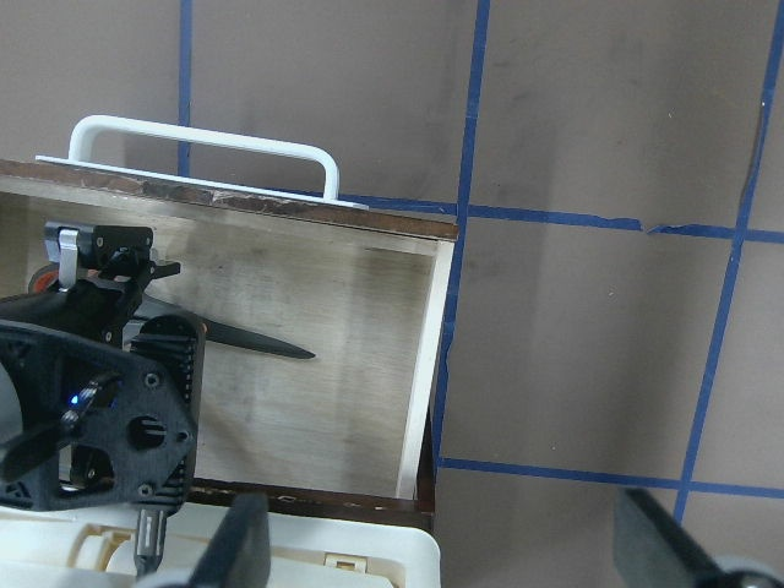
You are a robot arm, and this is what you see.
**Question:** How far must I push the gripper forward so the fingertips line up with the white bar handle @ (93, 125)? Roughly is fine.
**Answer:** 0.20 m

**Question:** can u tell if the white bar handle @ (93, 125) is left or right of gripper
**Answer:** left

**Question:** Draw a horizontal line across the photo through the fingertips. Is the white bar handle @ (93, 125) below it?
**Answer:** no

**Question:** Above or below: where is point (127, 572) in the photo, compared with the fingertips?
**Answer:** below

